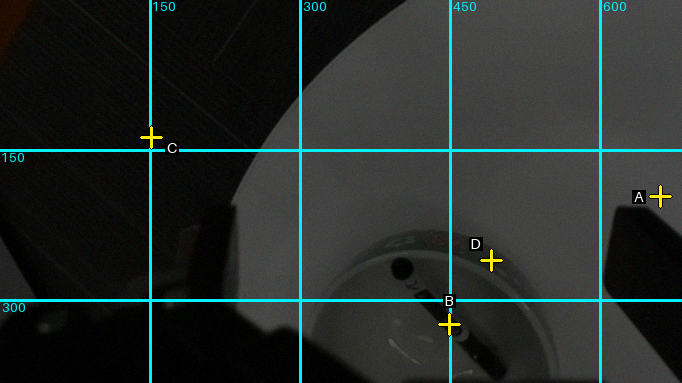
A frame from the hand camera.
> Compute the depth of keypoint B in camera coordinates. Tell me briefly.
Somewhere near 13.9 inches.
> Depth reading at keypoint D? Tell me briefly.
I'd say 13.1 inches.
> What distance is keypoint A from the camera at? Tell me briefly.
Keypoint A sits about 14.8 inches away.
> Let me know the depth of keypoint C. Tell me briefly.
47.7 inches.
